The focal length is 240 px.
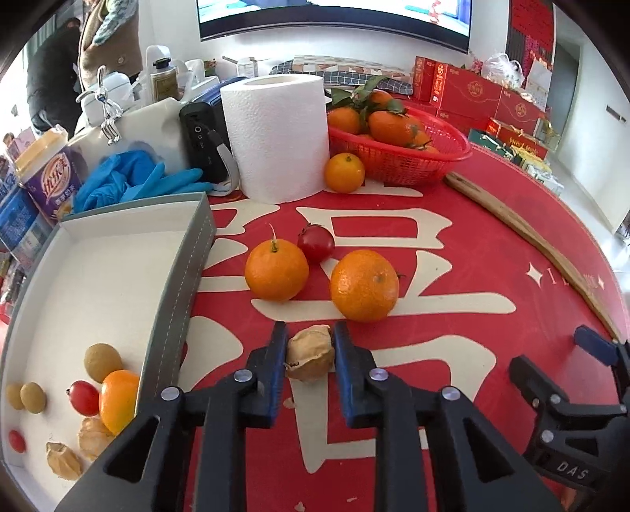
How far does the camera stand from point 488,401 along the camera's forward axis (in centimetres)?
9.7

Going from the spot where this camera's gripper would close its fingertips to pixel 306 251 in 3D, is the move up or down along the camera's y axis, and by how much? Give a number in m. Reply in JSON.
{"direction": "up", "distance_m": 0.046}

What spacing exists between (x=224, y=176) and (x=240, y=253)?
10.1 cm

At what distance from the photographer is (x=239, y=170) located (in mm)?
185

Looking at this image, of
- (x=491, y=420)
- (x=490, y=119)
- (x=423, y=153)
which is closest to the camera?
(x=491, y=420)

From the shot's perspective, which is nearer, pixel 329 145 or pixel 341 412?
pixel 341 412

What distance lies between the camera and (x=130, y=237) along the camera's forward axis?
176mm

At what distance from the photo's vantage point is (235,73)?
46.79 inches

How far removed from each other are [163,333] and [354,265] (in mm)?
102

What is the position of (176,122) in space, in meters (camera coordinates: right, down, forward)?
(-0.121, -0.134, 0.167)

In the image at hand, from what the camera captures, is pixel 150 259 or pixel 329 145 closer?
pixel 150 259

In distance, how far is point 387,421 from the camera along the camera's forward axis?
0.06 m

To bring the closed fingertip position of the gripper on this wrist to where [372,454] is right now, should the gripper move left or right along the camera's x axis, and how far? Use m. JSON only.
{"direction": "right", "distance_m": 0.031}

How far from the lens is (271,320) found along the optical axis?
0.445ft

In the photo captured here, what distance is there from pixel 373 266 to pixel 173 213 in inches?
5.94

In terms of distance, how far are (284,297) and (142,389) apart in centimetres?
8.8

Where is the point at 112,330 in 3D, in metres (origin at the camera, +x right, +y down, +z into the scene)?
(-0.138, 0.043, 0.124)

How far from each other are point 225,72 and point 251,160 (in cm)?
173.1

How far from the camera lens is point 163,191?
17.8 cm

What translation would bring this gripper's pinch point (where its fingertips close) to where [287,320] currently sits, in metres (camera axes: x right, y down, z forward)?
(-0.012, -0.006, 0.005)

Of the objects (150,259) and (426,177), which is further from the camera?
(426,177)

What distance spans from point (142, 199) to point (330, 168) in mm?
156

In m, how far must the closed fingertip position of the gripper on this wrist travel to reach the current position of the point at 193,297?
0.08

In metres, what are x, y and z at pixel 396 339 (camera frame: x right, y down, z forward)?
(0.049, 0.039, 0.126)

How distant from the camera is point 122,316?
132 mm

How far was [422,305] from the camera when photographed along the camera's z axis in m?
0.14

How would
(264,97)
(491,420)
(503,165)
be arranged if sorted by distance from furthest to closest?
(503,165) > (264,97) > (491,420)
